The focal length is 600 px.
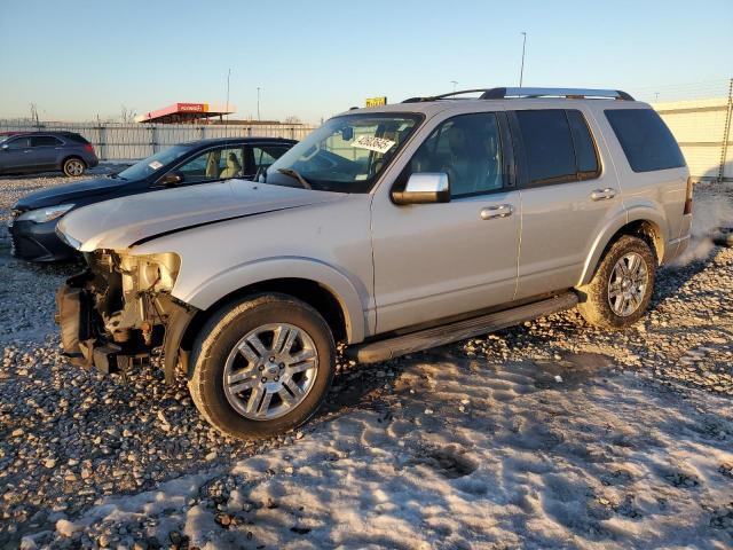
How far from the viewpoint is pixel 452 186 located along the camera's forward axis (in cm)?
404

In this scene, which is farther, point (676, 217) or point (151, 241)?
point (676, 217)

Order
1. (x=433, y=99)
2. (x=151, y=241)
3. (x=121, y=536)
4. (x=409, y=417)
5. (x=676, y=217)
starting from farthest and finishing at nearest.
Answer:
(x=676, y=217) → (x=433, y=99) → (x=409, y=417) → (x=151, y=241) → (x=121, y=536)

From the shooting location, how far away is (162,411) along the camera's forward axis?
3801mm

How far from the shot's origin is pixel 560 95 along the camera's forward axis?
486cm

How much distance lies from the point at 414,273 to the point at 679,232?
3.14 m

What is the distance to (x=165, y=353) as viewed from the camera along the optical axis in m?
3.21

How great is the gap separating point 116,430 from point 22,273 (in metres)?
4.52

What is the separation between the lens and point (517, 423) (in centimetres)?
364

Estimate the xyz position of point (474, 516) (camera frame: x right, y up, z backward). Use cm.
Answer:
(50, -111, -274)

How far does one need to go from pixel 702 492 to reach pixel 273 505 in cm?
208

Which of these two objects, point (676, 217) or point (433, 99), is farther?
point (676, 217)

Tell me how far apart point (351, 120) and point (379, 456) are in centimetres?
255

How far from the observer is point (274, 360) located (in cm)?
343

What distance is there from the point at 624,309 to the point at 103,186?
19.0 feet

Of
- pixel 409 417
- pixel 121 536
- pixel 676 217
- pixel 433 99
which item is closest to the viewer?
pixel 121 536

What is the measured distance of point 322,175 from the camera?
13.3 ft

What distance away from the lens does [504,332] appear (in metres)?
5.24

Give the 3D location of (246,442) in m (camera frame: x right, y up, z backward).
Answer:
(-0.69, -0.97, -3.45)

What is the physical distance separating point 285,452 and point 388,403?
0.85 meters

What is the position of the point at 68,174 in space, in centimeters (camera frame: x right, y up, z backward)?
(-983, 330, -1970)

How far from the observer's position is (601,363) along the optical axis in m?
4.57
